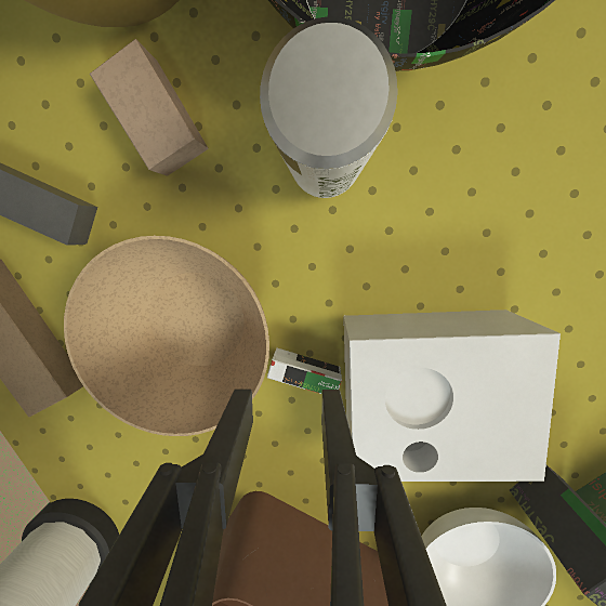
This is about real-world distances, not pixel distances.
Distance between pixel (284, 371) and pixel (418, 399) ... 10.1 cm
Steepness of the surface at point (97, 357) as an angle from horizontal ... 68°
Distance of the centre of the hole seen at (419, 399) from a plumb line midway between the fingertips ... 8.5 cm
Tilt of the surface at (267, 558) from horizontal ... 90°
